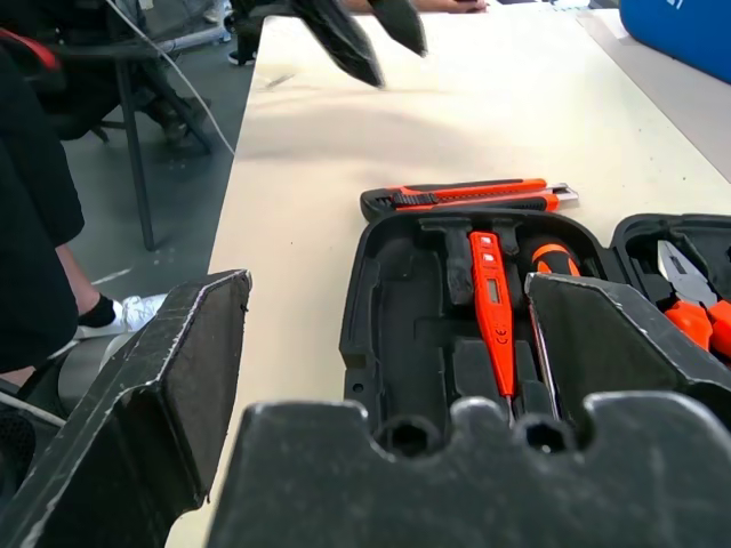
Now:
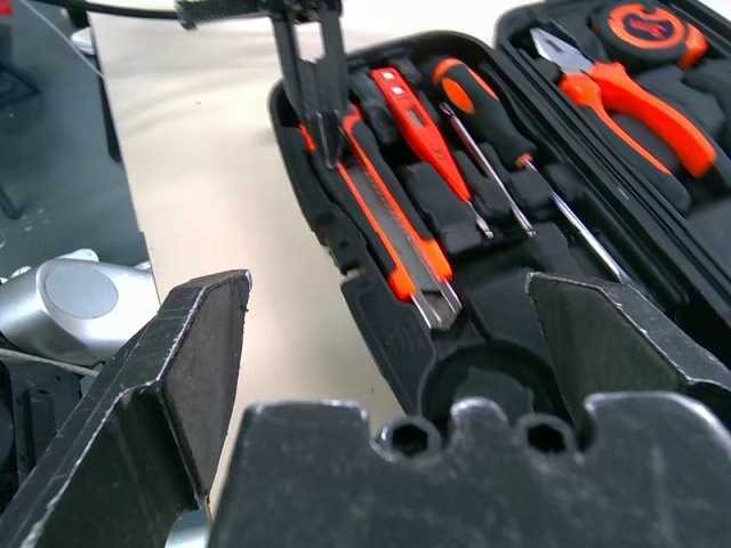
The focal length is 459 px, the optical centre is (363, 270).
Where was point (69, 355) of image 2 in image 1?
hidden
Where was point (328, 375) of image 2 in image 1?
out of view
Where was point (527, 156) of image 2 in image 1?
hidden
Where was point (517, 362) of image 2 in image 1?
out of view
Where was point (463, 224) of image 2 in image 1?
hidden
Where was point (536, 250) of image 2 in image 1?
hidden
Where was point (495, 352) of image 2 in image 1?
out of view
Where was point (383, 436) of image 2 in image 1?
on the gripper
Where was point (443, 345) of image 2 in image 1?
out of view
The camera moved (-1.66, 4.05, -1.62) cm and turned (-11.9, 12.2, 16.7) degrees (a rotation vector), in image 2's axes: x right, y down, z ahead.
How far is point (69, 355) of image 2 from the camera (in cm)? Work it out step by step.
In image 1: hidden, so can't triangulate
Depth: about 34.0 cm
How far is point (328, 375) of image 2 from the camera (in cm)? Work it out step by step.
In image 1: out of view, so can't triangulate
Depth: about 20.5 cm
